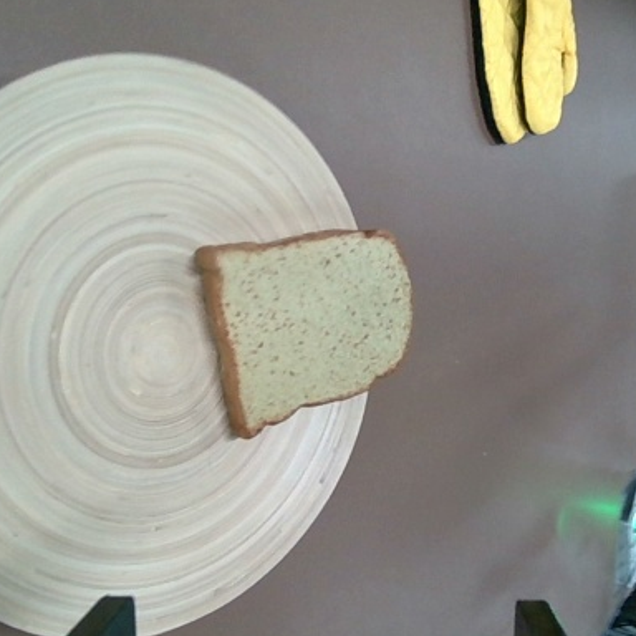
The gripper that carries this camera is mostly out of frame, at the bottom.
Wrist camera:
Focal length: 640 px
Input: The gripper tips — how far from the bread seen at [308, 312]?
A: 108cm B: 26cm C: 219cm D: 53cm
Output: B
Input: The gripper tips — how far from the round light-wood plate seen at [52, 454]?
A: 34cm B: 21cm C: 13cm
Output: B
